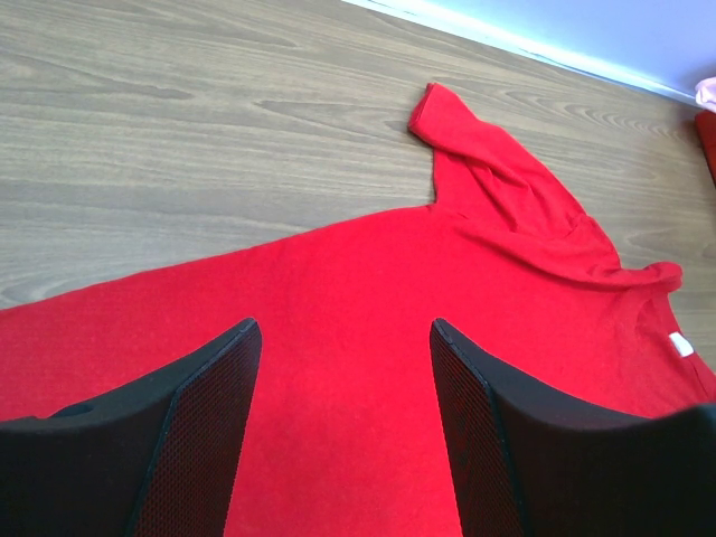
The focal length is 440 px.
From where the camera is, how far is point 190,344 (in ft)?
0.963

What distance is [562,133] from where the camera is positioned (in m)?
0.517

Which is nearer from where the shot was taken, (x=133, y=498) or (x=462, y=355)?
(x=133, y=498)

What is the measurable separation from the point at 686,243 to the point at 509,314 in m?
0.318

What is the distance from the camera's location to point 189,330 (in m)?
0.296

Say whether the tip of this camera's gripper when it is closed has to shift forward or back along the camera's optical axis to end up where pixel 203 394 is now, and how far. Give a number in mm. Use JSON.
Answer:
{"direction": "back", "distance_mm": 52}

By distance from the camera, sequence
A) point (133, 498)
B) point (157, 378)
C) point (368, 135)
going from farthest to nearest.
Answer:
point (368, 135), point (157, 378), point (133, 498)

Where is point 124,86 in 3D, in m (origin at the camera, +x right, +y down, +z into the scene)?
(-0.182, -0.144, 0.333)

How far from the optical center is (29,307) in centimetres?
26.7

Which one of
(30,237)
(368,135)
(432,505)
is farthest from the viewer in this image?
(368,135)

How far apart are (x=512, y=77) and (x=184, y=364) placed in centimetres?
53.1

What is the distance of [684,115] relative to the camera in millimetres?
639

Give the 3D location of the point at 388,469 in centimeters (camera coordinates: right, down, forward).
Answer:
(2.0, 14.3, 31.9)

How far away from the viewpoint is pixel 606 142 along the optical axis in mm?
546

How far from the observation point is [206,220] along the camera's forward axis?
326 millimetres

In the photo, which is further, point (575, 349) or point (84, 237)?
point (575, 349)

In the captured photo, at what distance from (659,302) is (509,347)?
222mm

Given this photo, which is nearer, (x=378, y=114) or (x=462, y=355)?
(x=462, y=355)

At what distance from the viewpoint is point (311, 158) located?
0.377 meters

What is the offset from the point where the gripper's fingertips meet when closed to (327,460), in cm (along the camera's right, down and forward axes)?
(-1.7, 11.1, 15.5)

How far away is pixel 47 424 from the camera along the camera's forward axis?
0.061m

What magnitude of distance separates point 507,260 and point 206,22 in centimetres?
34.6

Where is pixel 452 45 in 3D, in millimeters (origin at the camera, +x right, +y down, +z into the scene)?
(103, -257, 490)

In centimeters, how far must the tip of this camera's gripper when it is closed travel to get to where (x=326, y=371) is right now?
18.3

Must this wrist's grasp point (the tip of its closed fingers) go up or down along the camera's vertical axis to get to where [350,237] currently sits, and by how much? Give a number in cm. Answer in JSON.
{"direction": "up", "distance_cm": 4.9}

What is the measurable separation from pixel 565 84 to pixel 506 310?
1.099ft

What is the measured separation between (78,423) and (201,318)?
9.75 inches
